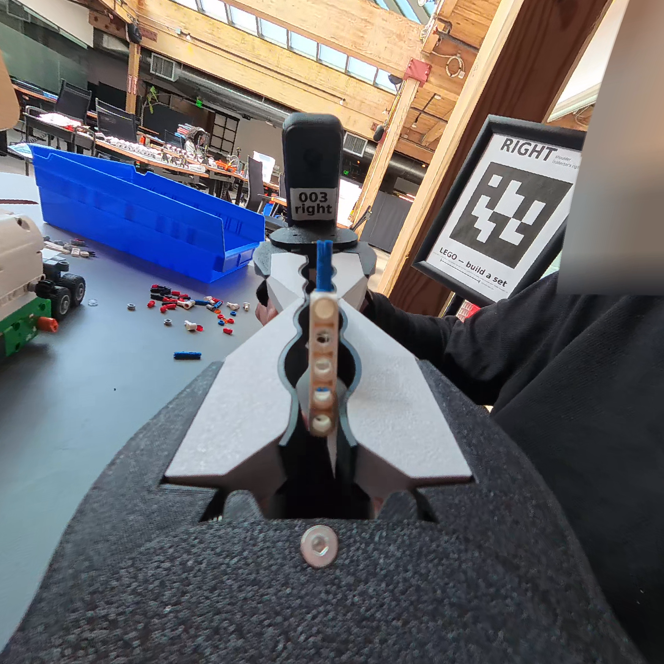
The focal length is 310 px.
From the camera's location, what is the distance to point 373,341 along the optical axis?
4.18 inches

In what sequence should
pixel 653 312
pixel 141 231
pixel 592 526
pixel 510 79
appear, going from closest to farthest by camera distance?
pixel 592 526 → pixel 653 312 → pixel 141 231 → pixel 510 79

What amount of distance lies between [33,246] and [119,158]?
3578mm

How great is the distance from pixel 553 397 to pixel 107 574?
351mm

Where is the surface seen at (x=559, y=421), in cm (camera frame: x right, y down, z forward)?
(20.5, 8.1, 28.0)

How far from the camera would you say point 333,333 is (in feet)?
0.298

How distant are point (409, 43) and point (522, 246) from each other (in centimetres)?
549.9

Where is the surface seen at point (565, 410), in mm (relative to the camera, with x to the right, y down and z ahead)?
(211, 71, 281)

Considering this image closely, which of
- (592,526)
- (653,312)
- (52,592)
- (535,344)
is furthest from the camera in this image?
(535,344)

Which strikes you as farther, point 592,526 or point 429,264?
point 429,264

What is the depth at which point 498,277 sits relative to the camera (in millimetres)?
592

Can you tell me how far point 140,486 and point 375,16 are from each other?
6118 mm

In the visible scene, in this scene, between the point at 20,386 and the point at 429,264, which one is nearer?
the point at 20,386

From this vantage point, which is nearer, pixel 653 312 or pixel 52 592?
pixel 52 592

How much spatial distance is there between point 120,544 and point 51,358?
0.252 meters

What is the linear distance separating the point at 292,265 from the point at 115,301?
0.243 m

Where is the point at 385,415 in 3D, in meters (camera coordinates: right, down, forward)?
(0.014, 0.021, 0.078)

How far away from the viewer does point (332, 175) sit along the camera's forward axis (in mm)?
241

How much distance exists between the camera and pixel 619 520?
209 millimetres

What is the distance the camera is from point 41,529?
0.451 ft

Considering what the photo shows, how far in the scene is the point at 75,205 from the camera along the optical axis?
0.437m

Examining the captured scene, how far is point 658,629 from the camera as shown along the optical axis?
0.574 ft

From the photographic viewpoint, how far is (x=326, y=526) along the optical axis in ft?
0.170
